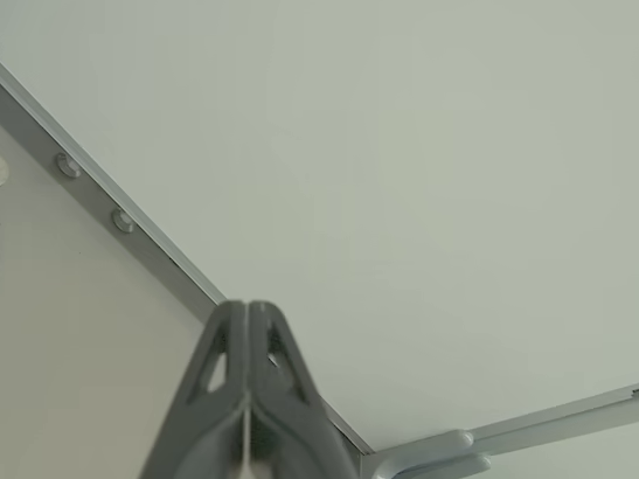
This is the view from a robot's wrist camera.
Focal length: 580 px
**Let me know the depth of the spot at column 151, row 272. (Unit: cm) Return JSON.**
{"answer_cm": 77.6}

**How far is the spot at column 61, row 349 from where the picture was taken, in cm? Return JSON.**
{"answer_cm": 58.7}

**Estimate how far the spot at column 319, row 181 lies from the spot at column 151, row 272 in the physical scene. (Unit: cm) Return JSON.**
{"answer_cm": 28.7}

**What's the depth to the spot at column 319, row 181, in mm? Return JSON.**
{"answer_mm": 650}

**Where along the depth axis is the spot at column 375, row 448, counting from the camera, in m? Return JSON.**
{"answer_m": 0.933}

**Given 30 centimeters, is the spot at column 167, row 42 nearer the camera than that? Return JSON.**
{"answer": false}

